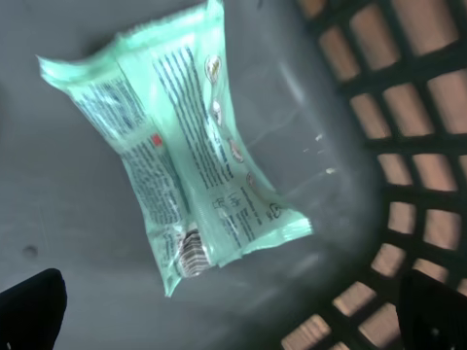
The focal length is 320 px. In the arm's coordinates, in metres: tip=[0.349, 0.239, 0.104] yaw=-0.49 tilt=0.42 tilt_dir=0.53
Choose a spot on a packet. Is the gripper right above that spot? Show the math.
Packet: at (148, 88)
Going straight down, the gripper lands at: (197, 235)
Error right in the image: about -0.021 m
Error up in the image: about 0.066 m
Image right, in the arm's axes = (cos(yaw), sin(yaw)) = (cos(-0.49), sin(-0.49)) = (0.882, -0.471)
Image up, in the arm's axes = (-sin(yaw), cos(yaw)) = (0.471, 0.882)
Move = error right * image right + error up * image up = -0.021 * (0.882, -0.471) + 0.066 * (0.471, 0.882) = (0.013, 0.068) m
Target = tip + move = (0.349, 0.239) + (0.013, 0.068) = (0.362, 0.307) m
Length of the move = sqrt(0.013^2 + 0.068^2) = 0.069 m
Lined up (within 0.02 m)? 0.069 >= 0.02, so no
